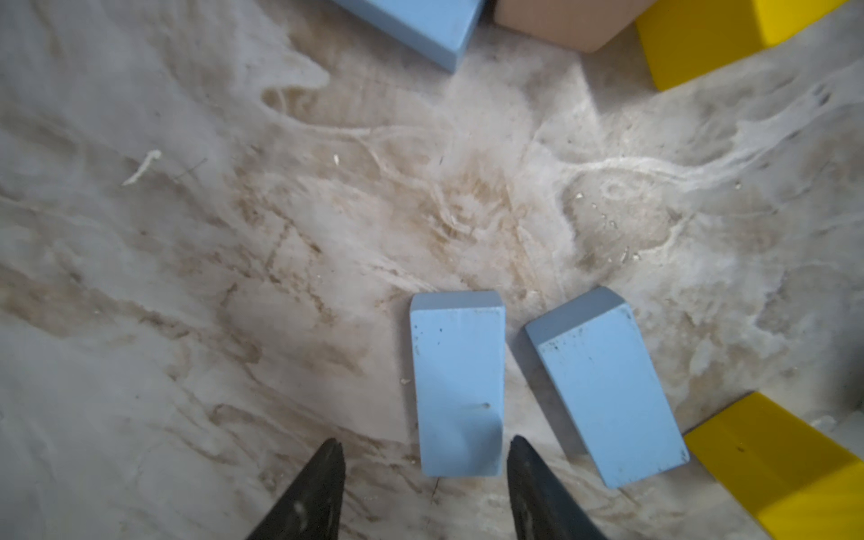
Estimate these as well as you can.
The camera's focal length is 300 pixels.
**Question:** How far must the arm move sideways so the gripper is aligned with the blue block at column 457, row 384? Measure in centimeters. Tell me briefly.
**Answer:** 1.0 centimeters right to line up with the blue block at column 457, row 384.

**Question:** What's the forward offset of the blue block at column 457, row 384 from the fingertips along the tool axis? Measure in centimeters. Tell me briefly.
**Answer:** Still 1.0 centimeters.

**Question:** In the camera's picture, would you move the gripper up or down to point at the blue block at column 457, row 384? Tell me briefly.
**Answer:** Camera frame says up.

